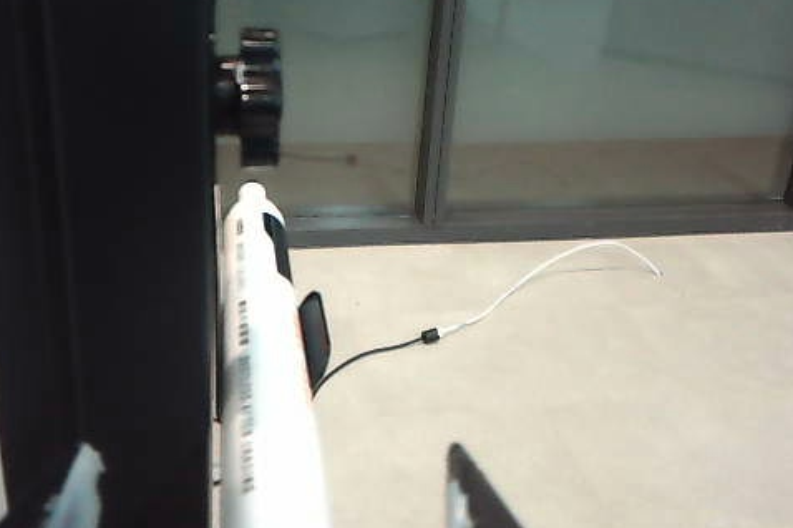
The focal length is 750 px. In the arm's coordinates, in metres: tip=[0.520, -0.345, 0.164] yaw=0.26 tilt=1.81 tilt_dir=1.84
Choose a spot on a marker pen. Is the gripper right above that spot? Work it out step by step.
Marker pen: at (262, 397)
Where the gripper would land: (270, 515)
Error right in the image ~ -0.003 m
Error up in the image ~ 0.023 m
Image right, in the arm's axes = (cos(yaw), sin(yaw)) = (cos(0.26), sin(0.26)) = (0.966, 0.257)
Image up, in the arm's axes = (-sin(yaw), cos(yaw)) = (-0.257, 0.966)
Move = error right * image right + error up * image up = -0.003 * (0.966, 0.257) + 0.023 * (-0.257, 0.966) = (-0.009, 0.021) m
Target = tip + move = (0.520, -0.345) + (-0.009, 0.021) = (0.511, -0.324) m
Distance to move = sqrt((-0.009)**2 + 0.021**2) = 0.023 m
Lined up (within 0.02 m)? 0.023 >= 0.02, so no
